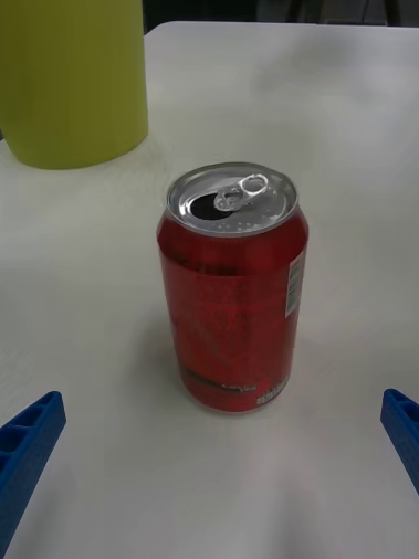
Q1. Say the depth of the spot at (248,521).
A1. 20.3 cm, roughly.

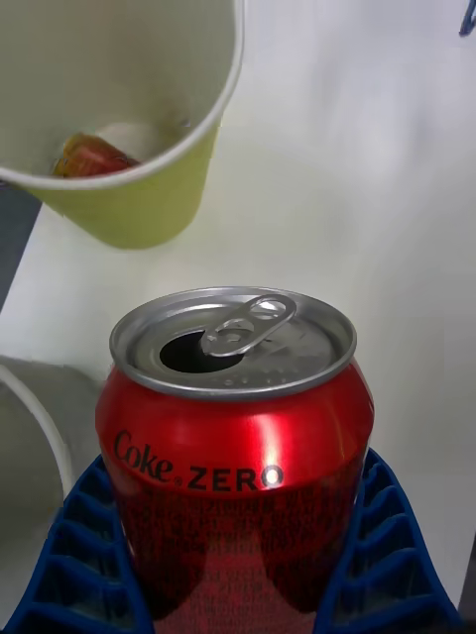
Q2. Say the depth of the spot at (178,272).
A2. 46.3 cm, roughly.

